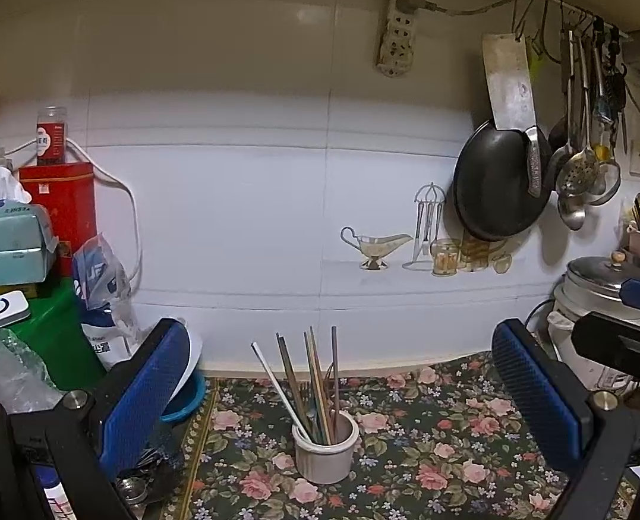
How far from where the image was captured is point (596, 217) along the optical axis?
70.3cm

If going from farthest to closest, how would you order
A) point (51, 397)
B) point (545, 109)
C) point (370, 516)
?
point (545, 109)
point (370, 516)
point (51, 397)

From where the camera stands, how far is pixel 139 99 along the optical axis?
1.735 ft

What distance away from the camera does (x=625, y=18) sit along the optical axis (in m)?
0.423

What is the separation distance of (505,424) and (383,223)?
17.87 inches

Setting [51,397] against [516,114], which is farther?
[516,114]

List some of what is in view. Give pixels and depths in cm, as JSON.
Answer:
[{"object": "wall tiles", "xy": [233, 192], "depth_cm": 60.0}, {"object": "floral cloth mat", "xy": [400, 519], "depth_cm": 40.9}, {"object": "hanging pan", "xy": [498, 186], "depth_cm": 56.5}, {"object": "ladles", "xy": [578, 175], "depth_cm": 57.0}, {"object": "ribbed utensil cup", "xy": [325, 454], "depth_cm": 44.7}]

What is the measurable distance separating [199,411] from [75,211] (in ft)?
1.334

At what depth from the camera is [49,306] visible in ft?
1.359

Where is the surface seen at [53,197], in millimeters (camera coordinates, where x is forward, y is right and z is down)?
(477, -439, -88)

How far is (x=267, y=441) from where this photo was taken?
562mm

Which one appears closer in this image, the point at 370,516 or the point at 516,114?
the point at 370,516

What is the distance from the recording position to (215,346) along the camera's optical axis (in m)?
0.686

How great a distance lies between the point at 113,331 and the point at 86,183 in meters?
0.264

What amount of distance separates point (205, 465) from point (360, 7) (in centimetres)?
79.7

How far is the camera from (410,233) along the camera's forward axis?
0.657m

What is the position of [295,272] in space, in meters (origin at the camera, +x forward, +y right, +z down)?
(0.655, -0.044, 0.023)

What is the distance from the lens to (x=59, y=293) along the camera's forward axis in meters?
0.452
